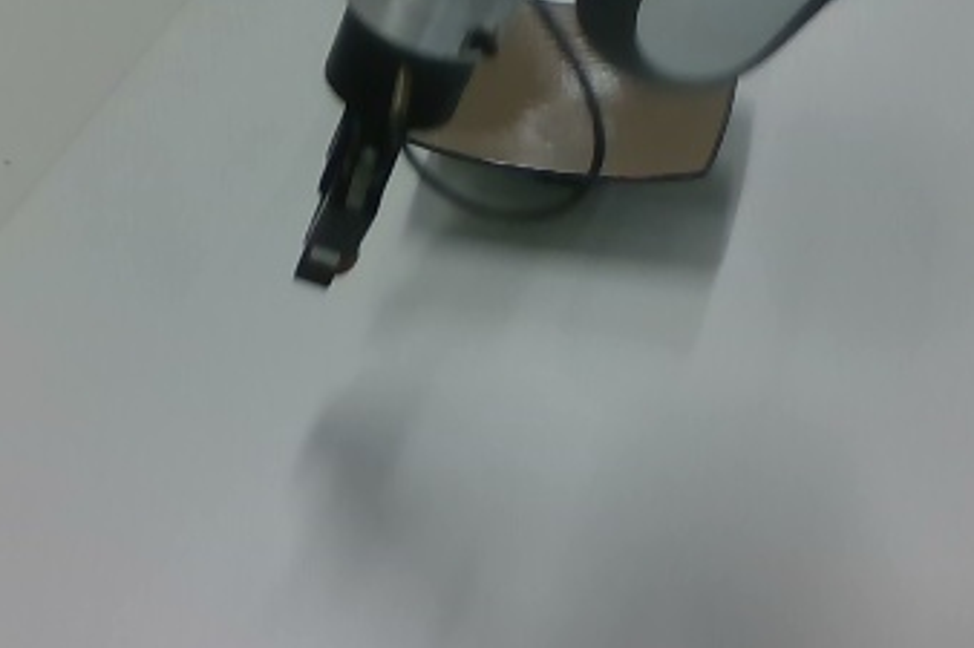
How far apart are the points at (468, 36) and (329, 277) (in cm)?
18.8
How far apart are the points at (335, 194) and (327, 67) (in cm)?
6.9
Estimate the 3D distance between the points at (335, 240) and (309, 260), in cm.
3.5
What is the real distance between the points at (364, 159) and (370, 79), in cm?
4.8
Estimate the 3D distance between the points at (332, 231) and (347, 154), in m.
0.043
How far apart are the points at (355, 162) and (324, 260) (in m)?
0.078
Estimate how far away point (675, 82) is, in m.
0.796
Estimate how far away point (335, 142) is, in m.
0.944
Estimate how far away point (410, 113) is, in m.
0.907
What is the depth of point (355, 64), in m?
0.903
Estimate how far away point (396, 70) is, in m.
0.896
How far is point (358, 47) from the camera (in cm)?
89.9
